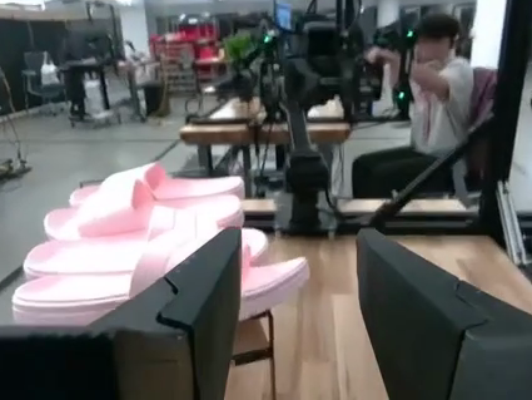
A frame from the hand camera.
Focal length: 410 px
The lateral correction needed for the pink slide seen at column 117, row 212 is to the left.
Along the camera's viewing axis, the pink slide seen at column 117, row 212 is forty-eight centimetres out.
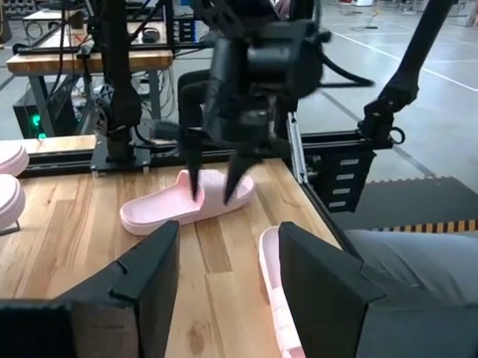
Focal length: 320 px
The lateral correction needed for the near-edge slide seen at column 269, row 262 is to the right.
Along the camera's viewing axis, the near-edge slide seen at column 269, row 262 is forty-seven centimetres out.
